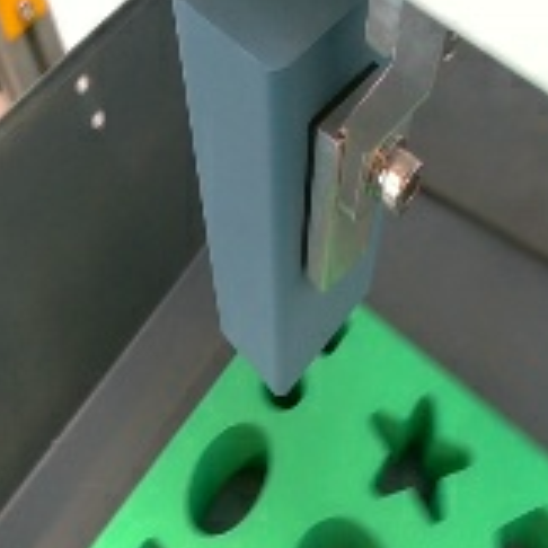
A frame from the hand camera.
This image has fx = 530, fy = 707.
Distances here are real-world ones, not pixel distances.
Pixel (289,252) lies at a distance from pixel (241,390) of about 19 centimeters.
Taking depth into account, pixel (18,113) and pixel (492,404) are 33 centimeters apart.
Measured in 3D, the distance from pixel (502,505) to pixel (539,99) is 23 centimeters.
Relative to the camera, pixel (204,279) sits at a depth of 42 centimeters.
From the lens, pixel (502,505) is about 27 centimeters away.
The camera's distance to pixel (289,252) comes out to 14 centimeters.
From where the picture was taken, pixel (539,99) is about 39 centimeters away.
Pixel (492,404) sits 35 centimeters from the camera.
